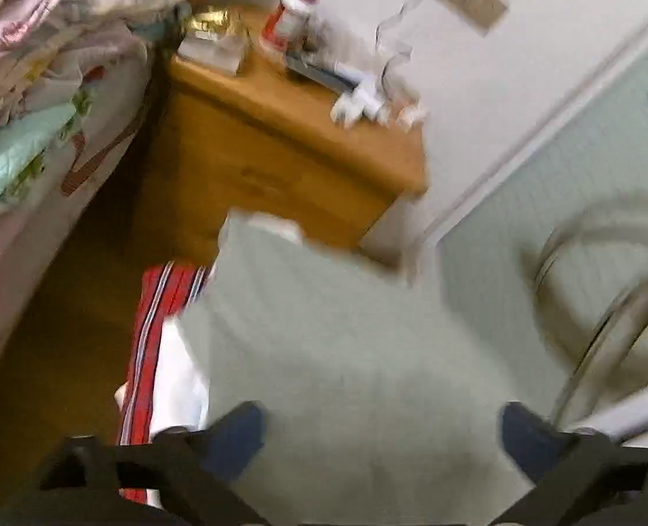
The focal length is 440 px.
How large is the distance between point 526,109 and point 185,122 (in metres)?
0.743

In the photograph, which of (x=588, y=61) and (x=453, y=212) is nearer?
(x=588, y=61)

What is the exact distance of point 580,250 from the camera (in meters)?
0.758

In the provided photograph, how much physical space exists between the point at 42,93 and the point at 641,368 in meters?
0.883

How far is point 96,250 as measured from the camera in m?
0.884

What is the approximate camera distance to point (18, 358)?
67.2 cm

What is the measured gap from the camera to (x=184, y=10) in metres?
0.528

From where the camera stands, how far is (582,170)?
80.1 centimetres

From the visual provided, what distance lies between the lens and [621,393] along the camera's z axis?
0.582 metres

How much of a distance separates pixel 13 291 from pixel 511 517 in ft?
1.880

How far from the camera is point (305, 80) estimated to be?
26.50 inches

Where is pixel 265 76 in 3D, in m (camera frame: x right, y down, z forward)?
(-0.096, -0.288, 0.629)

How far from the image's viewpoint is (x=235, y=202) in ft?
2.454

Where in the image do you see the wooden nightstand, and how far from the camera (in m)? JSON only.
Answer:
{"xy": [271, 157], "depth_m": 0.669}

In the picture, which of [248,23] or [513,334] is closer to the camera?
[248,23]

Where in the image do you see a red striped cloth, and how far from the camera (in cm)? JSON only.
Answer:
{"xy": [148, 333], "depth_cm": 26.6}

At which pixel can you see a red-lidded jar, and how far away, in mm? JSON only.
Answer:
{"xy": [295, 15], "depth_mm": 639}

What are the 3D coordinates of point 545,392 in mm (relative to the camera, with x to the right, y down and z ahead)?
(417, 242, 727)

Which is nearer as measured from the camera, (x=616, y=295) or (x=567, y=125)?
(x=616, y=295)

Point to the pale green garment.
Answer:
[319,333]

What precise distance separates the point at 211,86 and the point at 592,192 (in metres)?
0.736
